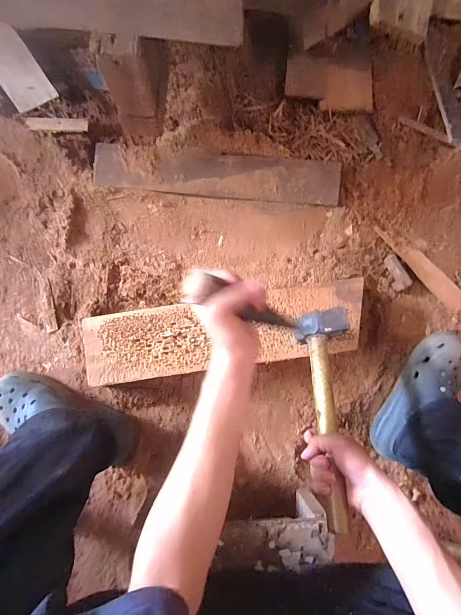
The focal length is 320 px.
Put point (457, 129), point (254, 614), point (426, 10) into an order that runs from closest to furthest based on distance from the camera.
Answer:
point (254, 614)
point (426, 10)
point (457, 129)

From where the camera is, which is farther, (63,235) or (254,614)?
(63,235)

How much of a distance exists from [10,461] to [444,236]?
858mm

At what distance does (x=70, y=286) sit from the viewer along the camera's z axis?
2.109 feet

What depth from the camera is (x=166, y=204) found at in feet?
2.11

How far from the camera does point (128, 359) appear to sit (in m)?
0.56

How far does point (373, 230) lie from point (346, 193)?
9.3cm

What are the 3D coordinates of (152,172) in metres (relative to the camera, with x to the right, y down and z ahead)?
(-0.152, -0.263, 0.634)

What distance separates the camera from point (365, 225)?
2.168 ft

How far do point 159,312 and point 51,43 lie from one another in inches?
22.25

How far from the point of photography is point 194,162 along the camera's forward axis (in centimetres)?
63.6

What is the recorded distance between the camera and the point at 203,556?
1.000 feet

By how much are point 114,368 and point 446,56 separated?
94.9 cm

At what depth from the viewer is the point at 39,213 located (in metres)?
0.65

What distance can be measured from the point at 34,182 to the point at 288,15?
1.959 ft

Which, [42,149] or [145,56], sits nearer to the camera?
[145,56]

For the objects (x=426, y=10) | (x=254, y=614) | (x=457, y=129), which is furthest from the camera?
(x=457, y=129)

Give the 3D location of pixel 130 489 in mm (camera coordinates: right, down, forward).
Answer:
(-185, 336, 601)

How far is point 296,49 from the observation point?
2.177 feet

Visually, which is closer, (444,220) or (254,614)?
(254,614)

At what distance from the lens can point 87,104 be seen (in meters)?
0.68

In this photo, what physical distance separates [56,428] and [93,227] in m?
0.37

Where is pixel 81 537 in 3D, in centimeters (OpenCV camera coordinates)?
(-27.1, 41.8, 59.0)
